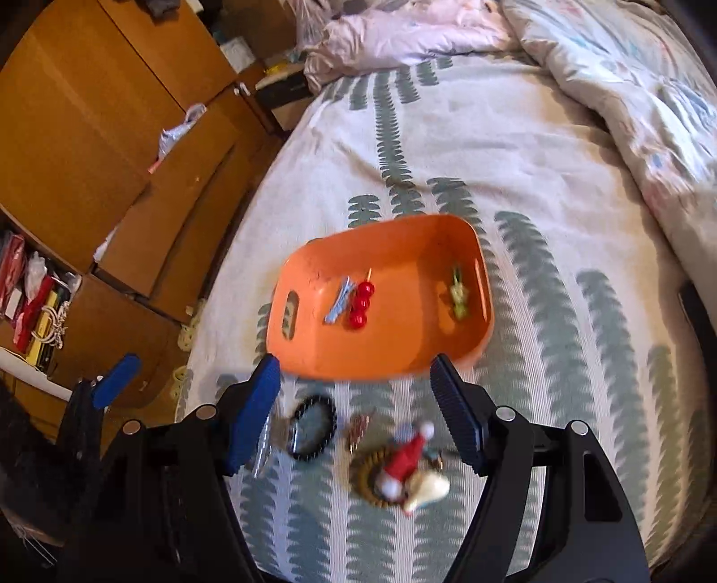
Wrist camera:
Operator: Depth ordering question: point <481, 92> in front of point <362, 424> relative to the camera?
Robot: Nope
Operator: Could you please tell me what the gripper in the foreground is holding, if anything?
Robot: It isn't holding anything.
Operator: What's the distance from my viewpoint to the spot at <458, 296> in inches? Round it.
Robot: 10
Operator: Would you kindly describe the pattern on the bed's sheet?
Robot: Grey-green fern-like leaves on white
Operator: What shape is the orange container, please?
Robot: It is roughly rectangular with rounded corners.
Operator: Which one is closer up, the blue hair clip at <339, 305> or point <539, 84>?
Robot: blue hair clip at <339, 305>
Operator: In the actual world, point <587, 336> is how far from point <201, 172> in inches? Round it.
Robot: 46
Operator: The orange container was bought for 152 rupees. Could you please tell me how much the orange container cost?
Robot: 152 rupees
